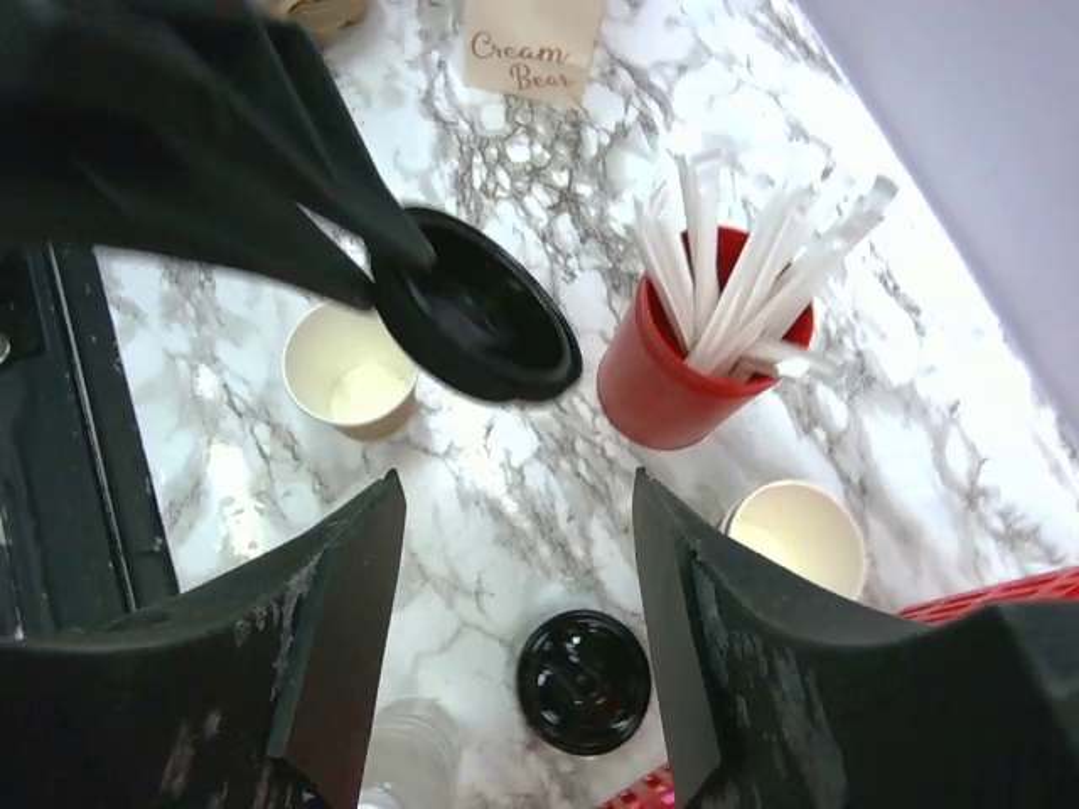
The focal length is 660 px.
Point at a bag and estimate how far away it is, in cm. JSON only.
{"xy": [530, 49], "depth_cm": 55.7}
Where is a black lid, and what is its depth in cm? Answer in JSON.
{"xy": [582, 666], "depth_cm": 43.8}
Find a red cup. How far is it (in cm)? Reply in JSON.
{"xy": [661, 403], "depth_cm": 43.5}
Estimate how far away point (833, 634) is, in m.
0.064
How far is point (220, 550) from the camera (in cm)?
46.6
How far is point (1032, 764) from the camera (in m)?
0.034
